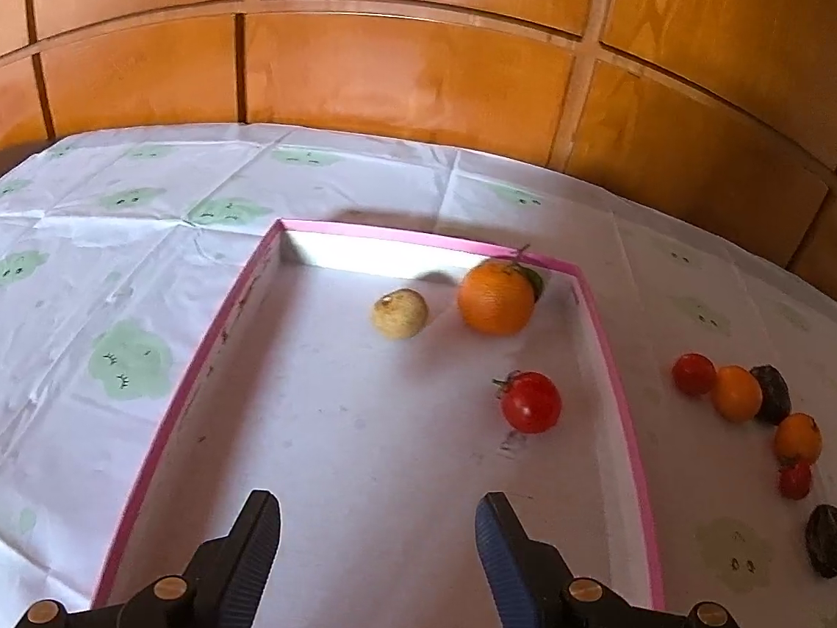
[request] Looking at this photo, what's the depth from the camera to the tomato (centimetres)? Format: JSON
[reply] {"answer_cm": 18.9}
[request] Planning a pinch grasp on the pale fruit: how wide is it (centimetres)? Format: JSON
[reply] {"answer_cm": 2.9}
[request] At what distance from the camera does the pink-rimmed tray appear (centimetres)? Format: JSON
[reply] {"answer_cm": 19.3}
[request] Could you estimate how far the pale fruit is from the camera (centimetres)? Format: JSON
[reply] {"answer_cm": 21.9}
